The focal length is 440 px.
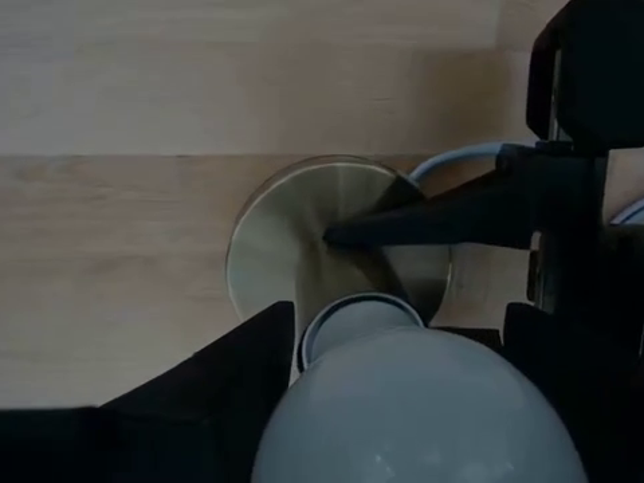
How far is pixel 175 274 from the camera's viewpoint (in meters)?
0.208

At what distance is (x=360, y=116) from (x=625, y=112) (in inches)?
4.16

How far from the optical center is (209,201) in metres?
0.200

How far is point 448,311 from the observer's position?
21.9 centimetres

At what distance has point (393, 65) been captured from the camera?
187mm

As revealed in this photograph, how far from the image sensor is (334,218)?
192 millimetres

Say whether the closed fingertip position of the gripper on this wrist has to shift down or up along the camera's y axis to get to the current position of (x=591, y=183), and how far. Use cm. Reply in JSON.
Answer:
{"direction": "up", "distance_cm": 3.7}

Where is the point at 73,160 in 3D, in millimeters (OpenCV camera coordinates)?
(-104, -34, 190)

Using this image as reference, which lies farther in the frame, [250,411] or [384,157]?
[384,157]

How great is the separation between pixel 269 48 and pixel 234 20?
17mm

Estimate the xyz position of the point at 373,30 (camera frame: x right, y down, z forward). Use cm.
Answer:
(2.2, -8.9, 18.2)

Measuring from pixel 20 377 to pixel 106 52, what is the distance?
0.509 feet

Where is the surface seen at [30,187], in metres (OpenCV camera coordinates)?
(-0.122, -0.023, 0.191)

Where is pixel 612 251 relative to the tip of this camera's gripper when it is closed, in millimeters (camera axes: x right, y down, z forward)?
(70, -16, 18)

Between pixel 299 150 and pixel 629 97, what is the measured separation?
0.413 feet

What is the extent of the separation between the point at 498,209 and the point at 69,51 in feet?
0.568

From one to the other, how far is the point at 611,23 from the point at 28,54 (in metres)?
0.202

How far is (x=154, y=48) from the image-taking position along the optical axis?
17.9 centimetres

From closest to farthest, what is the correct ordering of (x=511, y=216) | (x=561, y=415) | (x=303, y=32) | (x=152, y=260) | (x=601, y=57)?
1. (x=561, y=415)
2. (x=601, y=57)
3. (x=511, y=216)
4. (x=303, y=32)
5. (x=152, y=260)

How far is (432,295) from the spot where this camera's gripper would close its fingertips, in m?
0.097

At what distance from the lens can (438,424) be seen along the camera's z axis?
0.197 feet

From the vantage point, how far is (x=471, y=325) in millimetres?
223

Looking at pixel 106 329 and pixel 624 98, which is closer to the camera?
pixel 624 98

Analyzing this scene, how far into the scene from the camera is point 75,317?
0.684ft

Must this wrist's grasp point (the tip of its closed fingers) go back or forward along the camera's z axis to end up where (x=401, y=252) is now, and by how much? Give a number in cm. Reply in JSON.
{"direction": "forward", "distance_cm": 8.5}

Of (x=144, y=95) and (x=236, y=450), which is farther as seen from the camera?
(x=144, y=95)

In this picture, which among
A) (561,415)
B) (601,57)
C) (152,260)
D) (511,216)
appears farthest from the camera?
(152,260)
